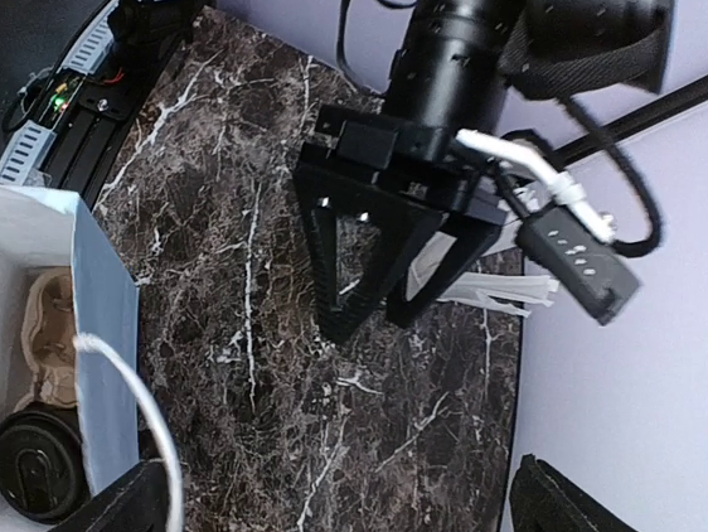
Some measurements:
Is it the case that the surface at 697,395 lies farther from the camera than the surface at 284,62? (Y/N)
N
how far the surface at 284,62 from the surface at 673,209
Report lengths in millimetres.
676 millimeters
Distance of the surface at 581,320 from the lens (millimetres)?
680 millimeters
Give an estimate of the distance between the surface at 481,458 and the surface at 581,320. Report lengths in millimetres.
291 millimeters
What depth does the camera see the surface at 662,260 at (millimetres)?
577 millimeters
